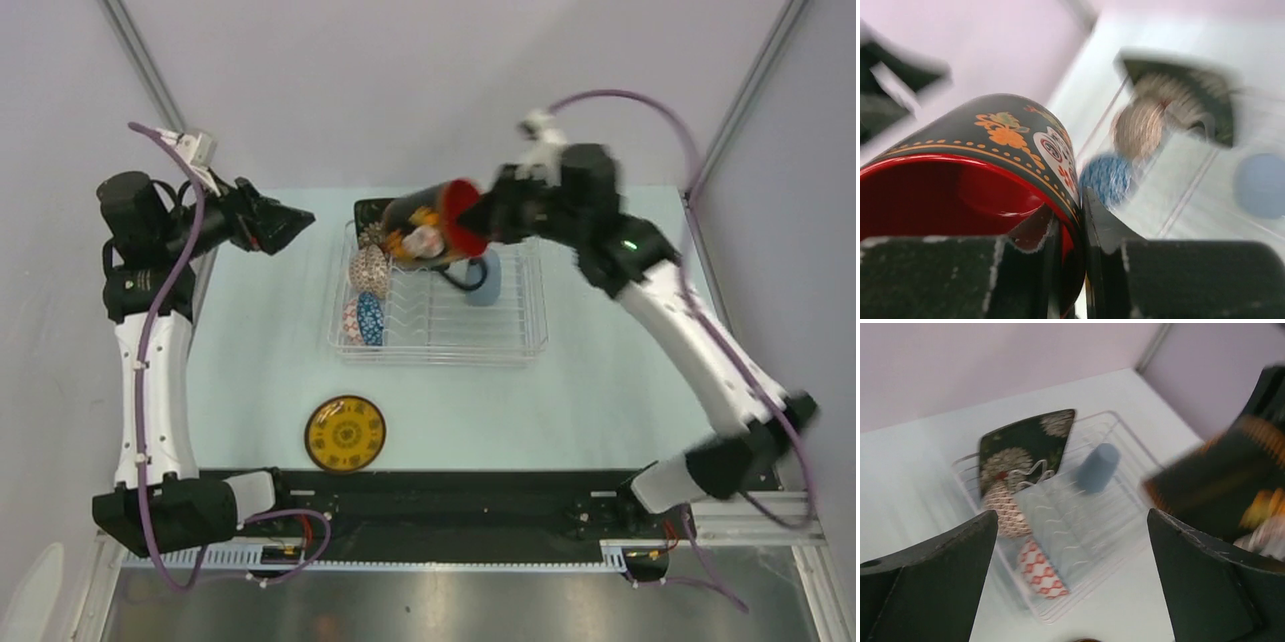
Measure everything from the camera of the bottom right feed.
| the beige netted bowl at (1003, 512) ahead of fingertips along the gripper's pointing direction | 15cm |
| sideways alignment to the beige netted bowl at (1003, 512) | left 11cm |
